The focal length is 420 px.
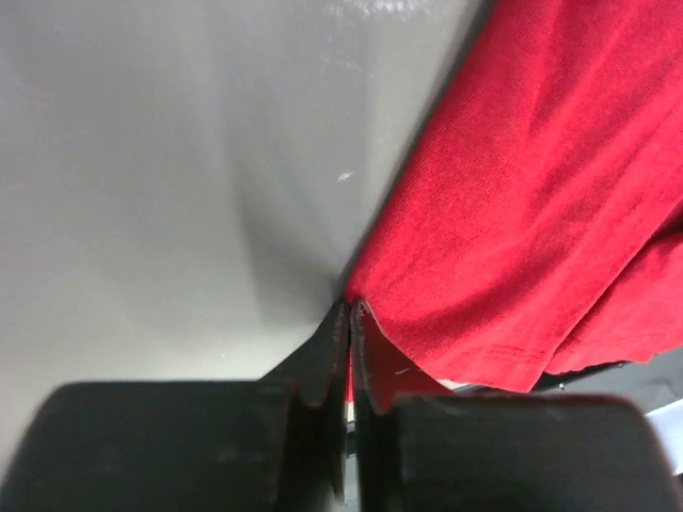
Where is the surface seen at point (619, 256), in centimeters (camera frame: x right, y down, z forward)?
(11.5, 0.0, 17.4)

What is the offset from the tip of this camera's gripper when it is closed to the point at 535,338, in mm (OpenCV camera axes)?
(89, 20, 50)

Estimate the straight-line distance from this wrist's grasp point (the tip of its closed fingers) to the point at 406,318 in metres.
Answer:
0.02

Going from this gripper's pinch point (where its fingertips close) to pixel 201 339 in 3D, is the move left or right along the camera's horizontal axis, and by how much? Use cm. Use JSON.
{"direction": "left", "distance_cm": 4.9}

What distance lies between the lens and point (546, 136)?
0.401ft

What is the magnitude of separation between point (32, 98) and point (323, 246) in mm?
77

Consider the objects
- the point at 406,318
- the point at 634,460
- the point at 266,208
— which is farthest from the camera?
the point at 406,318

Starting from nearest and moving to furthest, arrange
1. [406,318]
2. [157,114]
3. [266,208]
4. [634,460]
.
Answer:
1. [634,460]
2. [157,114]
3. [266,208]
4. [406,318]

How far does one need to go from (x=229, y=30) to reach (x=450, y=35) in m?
0.05

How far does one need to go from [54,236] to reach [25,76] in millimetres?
37

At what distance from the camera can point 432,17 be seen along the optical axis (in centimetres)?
9.3

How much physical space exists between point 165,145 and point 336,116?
0.04 metres

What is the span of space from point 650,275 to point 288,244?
171mm

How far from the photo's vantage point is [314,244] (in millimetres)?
125

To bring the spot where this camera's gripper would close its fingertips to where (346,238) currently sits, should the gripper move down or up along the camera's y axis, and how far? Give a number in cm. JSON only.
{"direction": "up", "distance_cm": 2.5}

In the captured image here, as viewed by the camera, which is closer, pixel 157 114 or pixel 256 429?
pixel 256 429

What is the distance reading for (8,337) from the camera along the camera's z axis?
11.0cm

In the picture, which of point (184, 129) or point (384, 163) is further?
point (384, 163)

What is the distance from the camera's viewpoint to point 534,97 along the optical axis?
111 millimetres

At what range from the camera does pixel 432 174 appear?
119 millimetres

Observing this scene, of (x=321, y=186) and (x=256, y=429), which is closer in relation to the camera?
(x=256, y=429)

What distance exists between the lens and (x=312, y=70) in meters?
0.09

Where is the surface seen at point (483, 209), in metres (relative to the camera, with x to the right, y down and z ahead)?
(0.044, -0.015, 0.134)

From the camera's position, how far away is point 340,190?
0.12 meters

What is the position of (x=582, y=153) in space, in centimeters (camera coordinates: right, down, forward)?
(7.5, -3.3, 13.2)

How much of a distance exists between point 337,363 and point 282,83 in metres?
0.06

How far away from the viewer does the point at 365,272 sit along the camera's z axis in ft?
0.45
